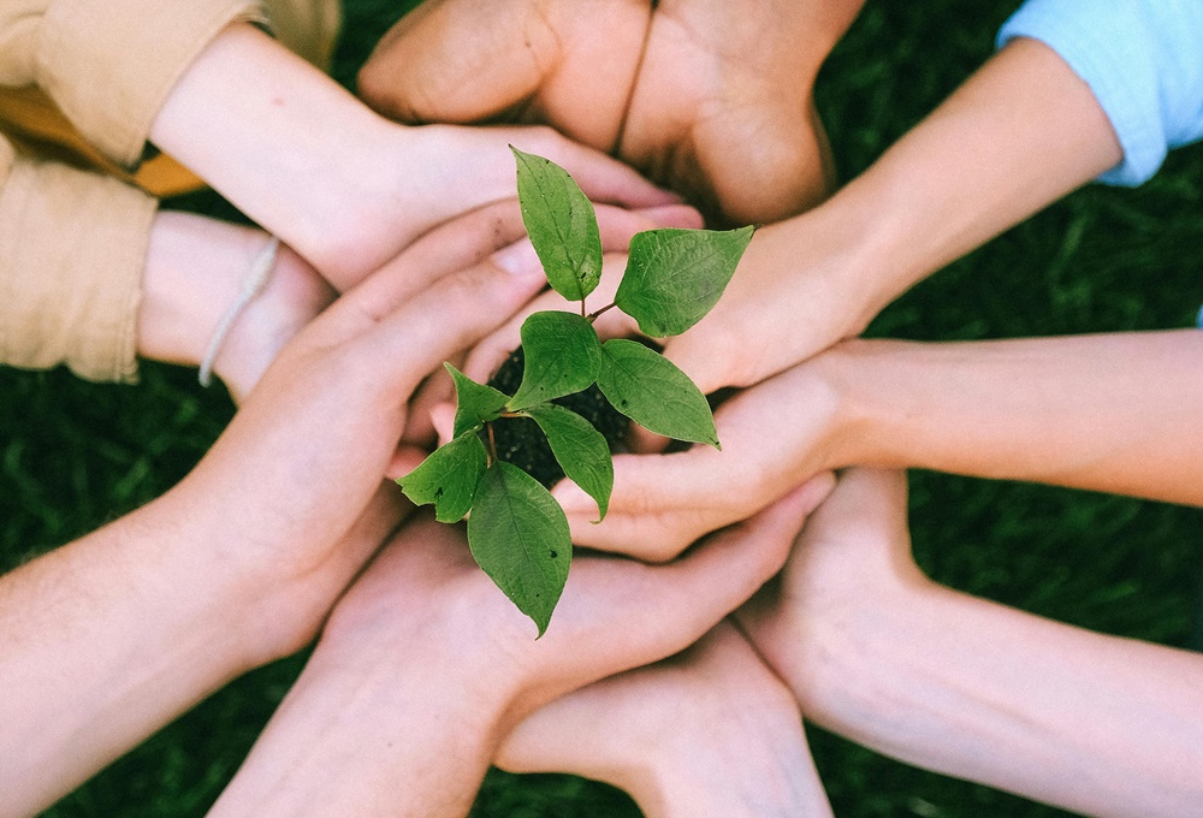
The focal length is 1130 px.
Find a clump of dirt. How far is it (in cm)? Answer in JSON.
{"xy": [533, 439], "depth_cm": 40.4}
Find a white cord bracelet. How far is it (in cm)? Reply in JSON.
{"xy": [239, 304], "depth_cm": 50.0}
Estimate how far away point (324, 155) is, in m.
0.479
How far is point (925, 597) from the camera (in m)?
0.465
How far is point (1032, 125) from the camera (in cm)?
47.1
